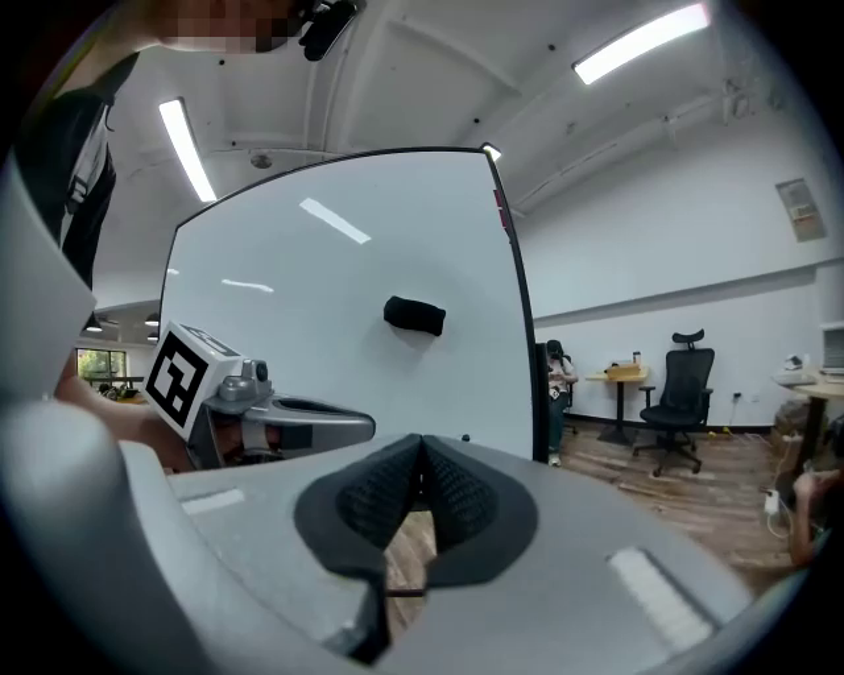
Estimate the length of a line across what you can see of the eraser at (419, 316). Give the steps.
Actual size ≈ 12.0 cm
Edge pixels: (383, 308), (444, 322)
Apparent size = √((444 − 383)² + (322 − 308)²) = 63 px
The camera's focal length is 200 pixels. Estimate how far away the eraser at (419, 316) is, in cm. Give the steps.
Depth = focal length × actual size ÷ apparent size = 200 × 12.0 ÷ 63 = 38.1 cm
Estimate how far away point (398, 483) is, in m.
0.083
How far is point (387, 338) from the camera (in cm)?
40.7
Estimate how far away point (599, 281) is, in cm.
183.1
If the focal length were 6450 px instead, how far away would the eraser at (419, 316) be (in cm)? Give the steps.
Depth = focal length × actual size ÷ apparent size = 6450 × 12.0 ÷ 63 = 1228.6 cm
